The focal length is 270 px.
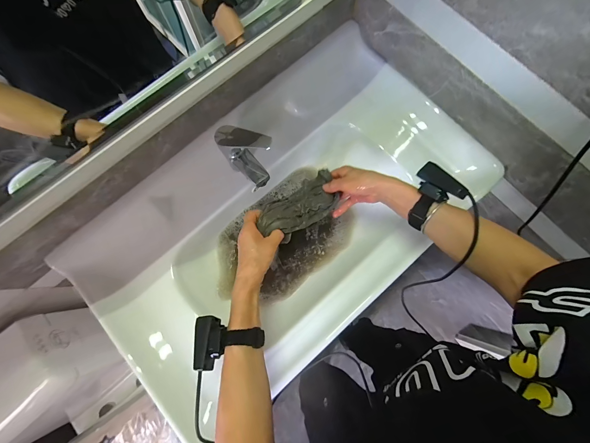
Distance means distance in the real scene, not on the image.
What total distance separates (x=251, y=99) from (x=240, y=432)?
60.1 cm

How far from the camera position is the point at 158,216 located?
569 millimetres

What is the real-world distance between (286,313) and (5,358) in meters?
0.588

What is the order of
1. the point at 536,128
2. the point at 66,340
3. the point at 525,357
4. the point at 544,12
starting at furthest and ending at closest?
the point at 66,340, the point at 536,128, the point at 544,12, the point at 525,357

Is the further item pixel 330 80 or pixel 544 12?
pixel 330 80

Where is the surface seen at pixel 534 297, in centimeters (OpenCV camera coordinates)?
(24.3, 7.7, 27.1)

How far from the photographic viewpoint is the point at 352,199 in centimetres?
53.8

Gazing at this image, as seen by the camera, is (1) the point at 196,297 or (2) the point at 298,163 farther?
(2) the point at 298,163

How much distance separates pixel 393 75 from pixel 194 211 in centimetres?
56.0

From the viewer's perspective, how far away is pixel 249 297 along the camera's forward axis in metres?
0.396

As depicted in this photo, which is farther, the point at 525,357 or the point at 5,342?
the point at 5,342

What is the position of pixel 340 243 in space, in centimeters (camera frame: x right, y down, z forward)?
(11.2, 5.3, 66.2)

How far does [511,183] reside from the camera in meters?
0.600

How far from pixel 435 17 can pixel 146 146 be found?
651 mm

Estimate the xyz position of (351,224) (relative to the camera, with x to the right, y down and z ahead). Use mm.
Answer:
(143, 8, 671)

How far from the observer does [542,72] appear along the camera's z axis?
1.375 ft

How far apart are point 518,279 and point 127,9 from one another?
0.908 meters

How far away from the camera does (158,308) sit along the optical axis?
0.536 m

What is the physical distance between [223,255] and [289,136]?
0.340 meters

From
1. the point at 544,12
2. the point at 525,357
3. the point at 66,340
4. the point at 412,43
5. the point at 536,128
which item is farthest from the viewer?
the point at 66,340

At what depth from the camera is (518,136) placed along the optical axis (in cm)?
51.4

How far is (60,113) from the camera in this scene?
45.8 centimetres

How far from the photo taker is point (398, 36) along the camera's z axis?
564 millimetres
